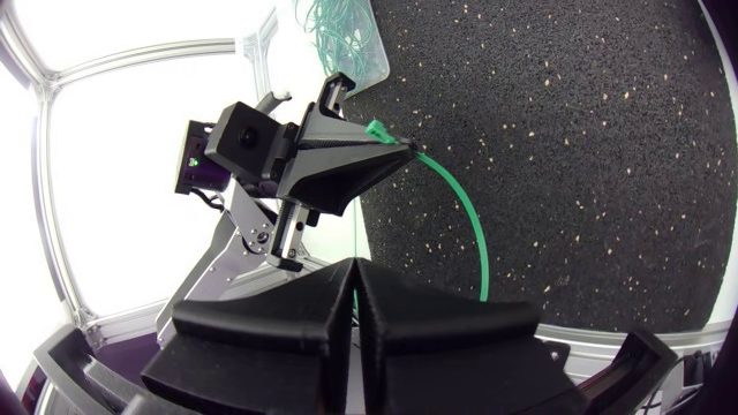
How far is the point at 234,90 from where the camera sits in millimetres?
700

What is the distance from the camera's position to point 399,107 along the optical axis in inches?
14.26

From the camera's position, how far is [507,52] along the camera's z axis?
220 mm

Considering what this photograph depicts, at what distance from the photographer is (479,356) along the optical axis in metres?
0.04

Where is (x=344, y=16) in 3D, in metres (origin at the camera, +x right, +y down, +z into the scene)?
(-0.020, -0.251, 0.309)

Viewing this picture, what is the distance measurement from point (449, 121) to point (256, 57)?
0.33 m

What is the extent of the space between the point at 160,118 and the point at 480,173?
2.547ft

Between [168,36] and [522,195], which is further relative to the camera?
[168,36]

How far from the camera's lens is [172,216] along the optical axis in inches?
23.32

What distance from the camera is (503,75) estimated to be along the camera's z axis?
0.23 metres

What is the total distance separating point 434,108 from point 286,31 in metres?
0.20

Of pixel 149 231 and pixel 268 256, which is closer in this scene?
pixel 268 256

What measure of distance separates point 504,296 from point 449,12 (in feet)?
1.22

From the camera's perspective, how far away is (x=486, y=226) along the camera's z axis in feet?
0.97

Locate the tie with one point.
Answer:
[472, 211]

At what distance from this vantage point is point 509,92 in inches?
9.24

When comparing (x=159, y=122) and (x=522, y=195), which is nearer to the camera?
(x=522, y=195)

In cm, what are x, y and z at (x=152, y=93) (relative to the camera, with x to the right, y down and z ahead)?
(-58.8, -28.9, 53.9)
